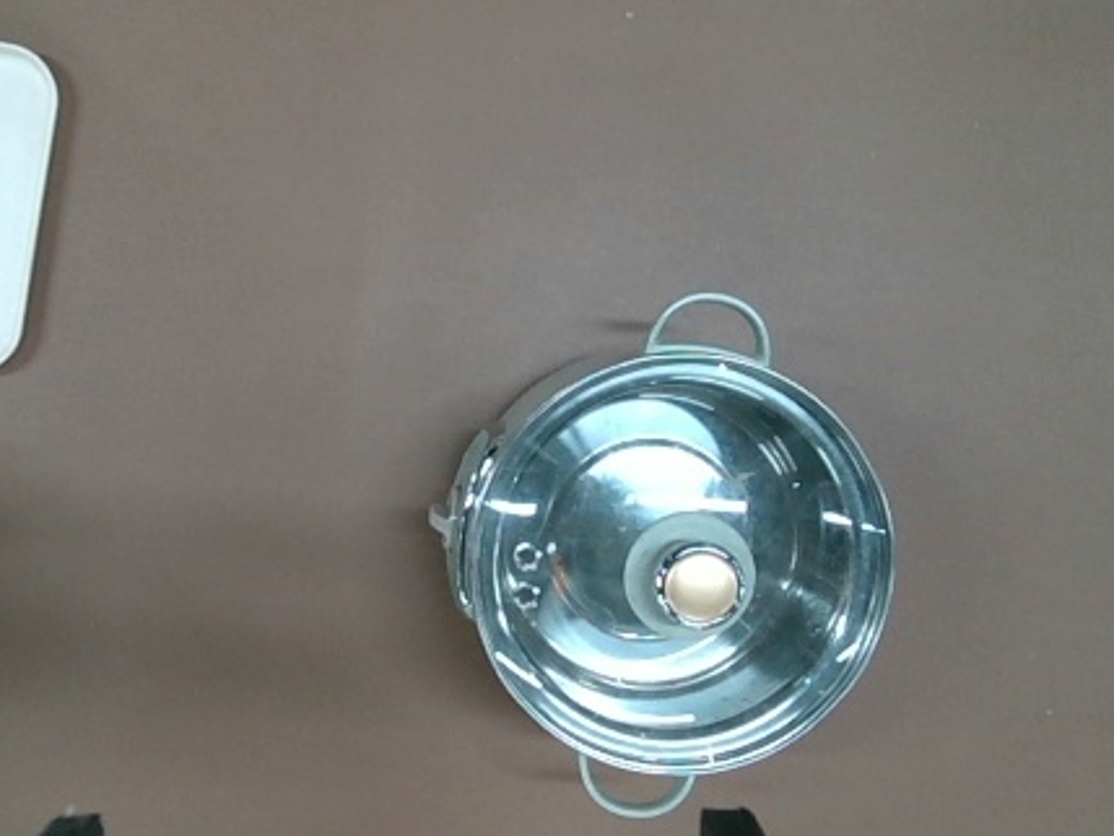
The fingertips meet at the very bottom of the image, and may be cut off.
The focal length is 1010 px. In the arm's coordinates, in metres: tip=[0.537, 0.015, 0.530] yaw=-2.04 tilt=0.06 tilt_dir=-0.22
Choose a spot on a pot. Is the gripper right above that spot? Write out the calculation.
Pot: at (663, 530)
Where the gripper would land: (457, 521)
Error right in the image ~ 0.112 m
Error up in the image ~ 0.000 m
Image right, in the arm's axes = (cos(yaw), sin(yaw)) = (cos(-2.04), sin(-2.04)) = (-0.452, -0.892)
Image up, in the arm's axes = (-sin(yaw), cos(yaw)) = (0.892, -0.452)
Move = error right * image right + error up * image up = 0.112 * (-0.452, -0.892) + 0.000 * (0.892, -0.452) = (-0.051, -0.100) m
Target = tip + move = (0.537, 0.015) + (-0.051, -0.100) = (0.486, -0.085) m
Length of the move = sqrt((-0.051)**2 + (-0.100)**2) = 0.112 m
Lined up (within 0.02 m)? 0.112 >= 0.02, so no
